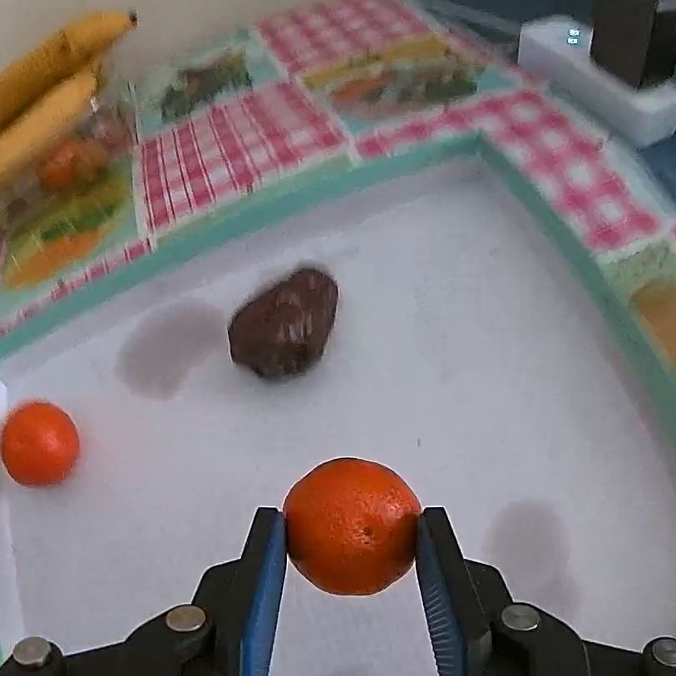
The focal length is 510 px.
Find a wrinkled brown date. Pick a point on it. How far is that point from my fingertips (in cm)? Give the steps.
Where the fingertips would meet: pixel (349, 532), depth: about 12.9 cm
Wrinkled brown date: pixel (280, 328), depth: about 18.8 cm
Ahead = object depth - fingertip depth = 18.8 - 12.9 = 5.9 cm
Right of the fingertips: about -2.5 cm
Down from the fingertips: about -6.0 cm
Distance = sqrt(ahead^2 + right^2 + down^2) = sqrt(5.9^2 + (-2.5)^2 + (-6.0)^2) = 8.8 cm
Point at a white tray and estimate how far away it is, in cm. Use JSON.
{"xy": [474, 370], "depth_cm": 19.9}
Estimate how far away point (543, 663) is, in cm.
6.6
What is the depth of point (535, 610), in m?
0.078
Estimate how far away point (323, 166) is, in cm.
25.8
